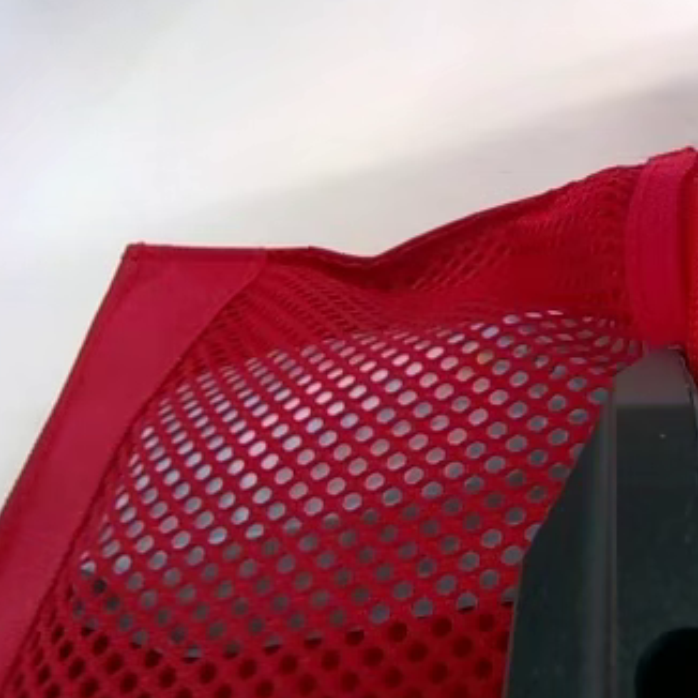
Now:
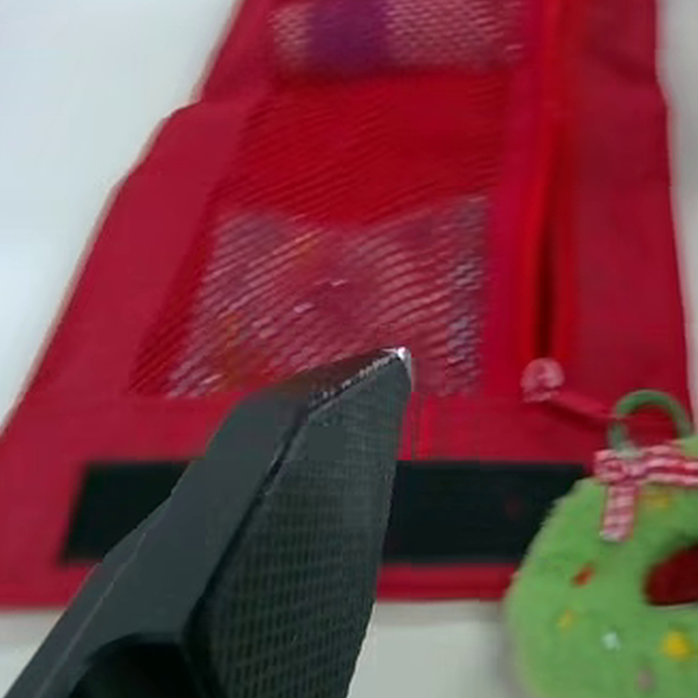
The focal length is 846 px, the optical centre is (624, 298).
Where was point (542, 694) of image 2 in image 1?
out of view
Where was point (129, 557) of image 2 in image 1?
on the gripper
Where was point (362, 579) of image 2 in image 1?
on the gripper
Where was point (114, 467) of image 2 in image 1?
out of view
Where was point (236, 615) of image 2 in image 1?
on the gripper
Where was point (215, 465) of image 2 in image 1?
on the gripper
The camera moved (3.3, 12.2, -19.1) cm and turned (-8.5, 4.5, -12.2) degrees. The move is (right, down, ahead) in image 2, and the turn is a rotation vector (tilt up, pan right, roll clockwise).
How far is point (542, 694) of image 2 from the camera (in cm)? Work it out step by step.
Same point in image 1: out of view, so can't triangulate
Depth by eye ≈ 16.5 cm
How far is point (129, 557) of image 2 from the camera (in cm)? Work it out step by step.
Same point in image 1: it moves with the camera, so can't triangulate
Depth by eye ≈ 6.2 cm
